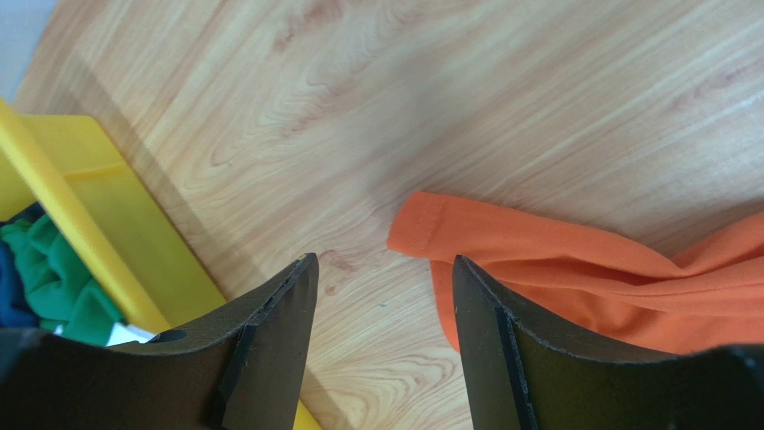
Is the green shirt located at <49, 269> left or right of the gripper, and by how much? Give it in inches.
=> Left by 7.5 in
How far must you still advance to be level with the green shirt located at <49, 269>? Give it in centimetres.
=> 3.4 cm
